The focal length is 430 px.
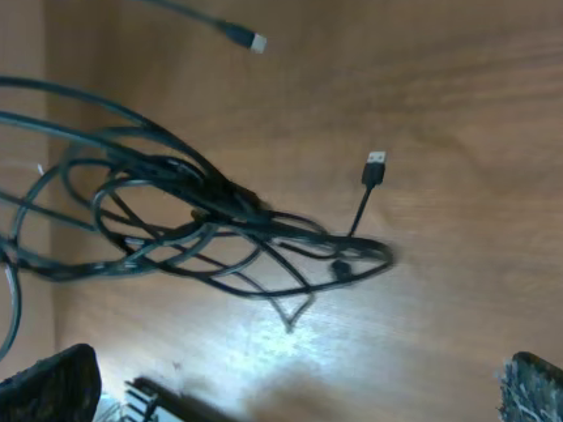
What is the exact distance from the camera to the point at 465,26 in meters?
0.276

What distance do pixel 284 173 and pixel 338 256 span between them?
3.86 inches

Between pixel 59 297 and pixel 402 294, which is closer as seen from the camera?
pixel 402 294

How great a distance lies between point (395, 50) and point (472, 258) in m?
0.163

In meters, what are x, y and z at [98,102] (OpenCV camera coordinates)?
(-0.281, -0.167, 0.670)

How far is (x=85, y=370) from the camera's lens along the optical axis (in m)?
0.091

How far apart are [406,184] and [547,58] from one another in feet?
0.391

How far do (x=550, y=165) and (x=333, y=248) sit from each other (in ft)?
0.576

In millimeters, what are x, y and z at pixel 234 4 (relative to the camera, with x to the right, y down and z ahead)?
(-48, -215, 446)

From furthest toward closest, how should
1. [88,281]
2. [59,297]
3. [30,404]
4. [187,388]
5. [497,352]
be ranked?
[59,297] > [88,281] > [187,388] > [497,352] > [30,404]

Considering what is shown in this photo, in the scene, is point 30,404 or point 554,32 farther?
point 554,32

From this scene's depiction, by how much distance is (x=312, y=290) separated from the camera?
0.382 m

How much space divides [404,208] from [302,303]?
138 mm

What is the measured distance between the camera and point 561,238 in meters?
0.241

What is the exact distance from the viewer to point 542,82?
245 mm

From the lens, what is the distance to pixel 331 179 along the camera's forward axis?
36.3cm

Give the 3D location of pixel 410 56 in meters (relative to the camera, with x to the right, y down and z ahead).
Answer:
(0.095, -0.113, 0.306)

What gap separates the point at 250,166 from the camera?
0.436m

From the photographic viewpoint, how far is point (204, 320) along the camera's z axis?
19.84 inches

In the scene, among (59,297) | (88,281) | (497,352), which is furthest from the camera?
(59,297)

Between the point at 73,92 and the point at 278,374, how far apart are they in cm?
58.8

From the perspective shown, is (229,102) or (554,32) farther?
(229,102)

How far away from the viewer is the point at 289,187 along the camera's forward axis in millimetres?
398
